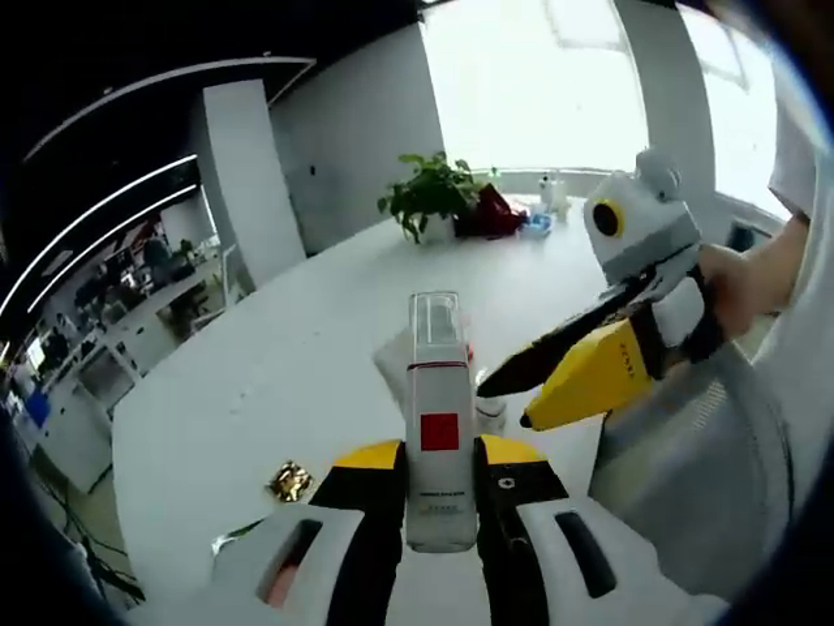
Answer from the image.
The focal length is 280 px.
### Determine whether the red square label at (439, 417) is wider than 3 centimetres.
no

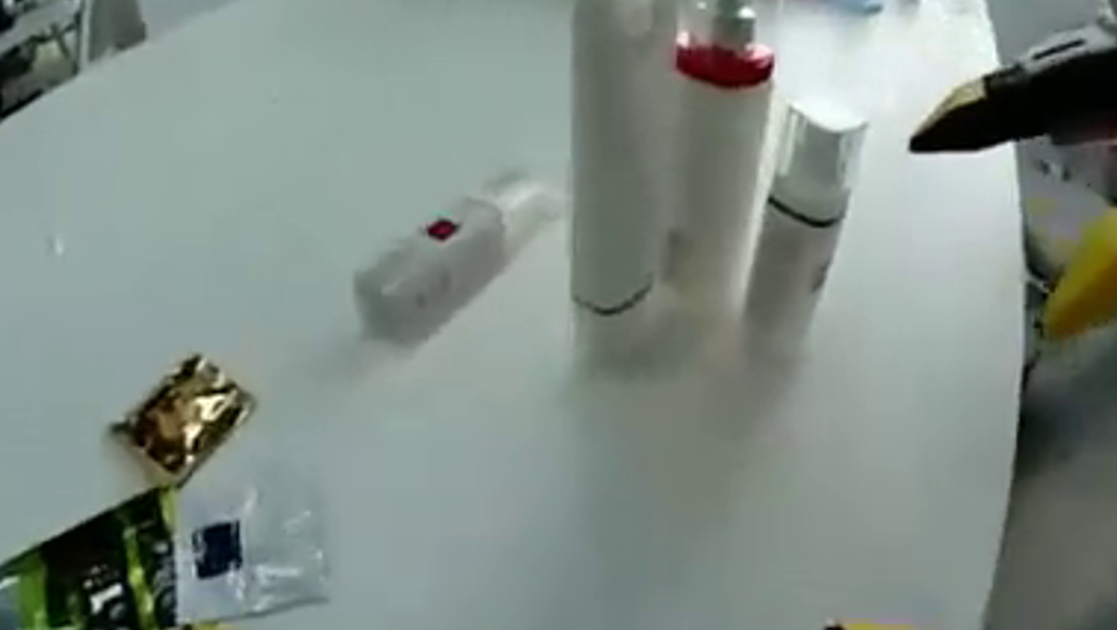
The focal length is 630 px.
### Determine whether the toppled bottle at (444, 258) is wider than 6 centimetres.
no

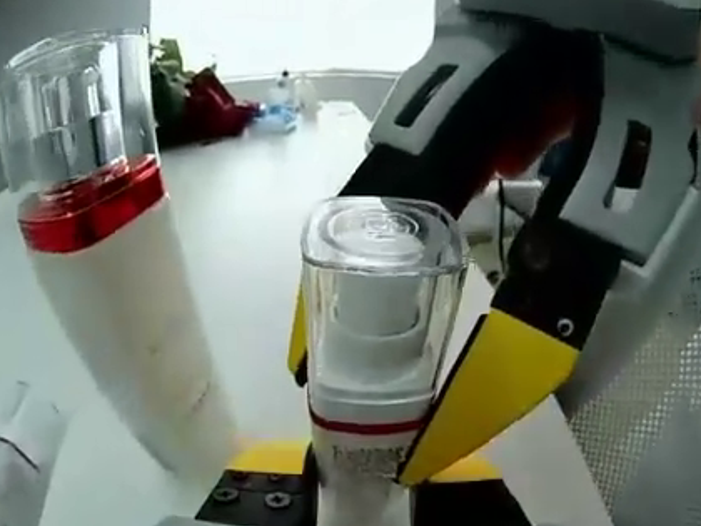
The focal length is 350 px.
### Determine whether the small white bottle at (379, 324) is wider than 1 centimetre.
yes

